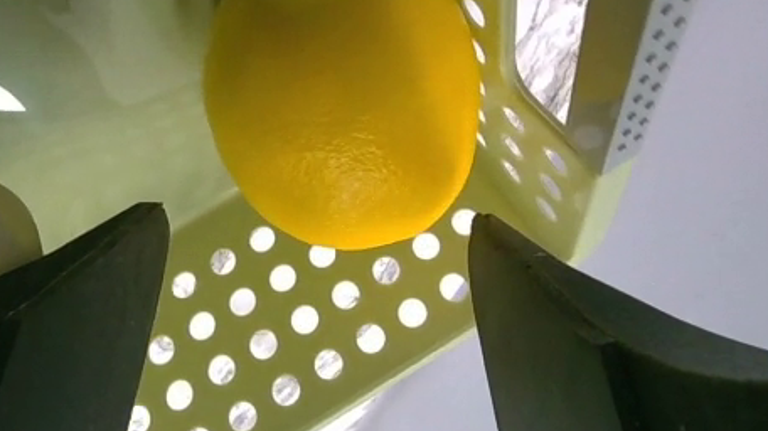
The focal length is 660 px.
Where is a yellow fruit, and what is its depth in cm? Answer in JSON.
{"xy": [341, 69], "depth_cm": 13.1}
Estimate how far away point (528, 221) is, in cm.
20.4
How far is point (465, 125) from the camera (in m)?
0.152
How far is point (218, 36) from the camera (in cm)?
14.4
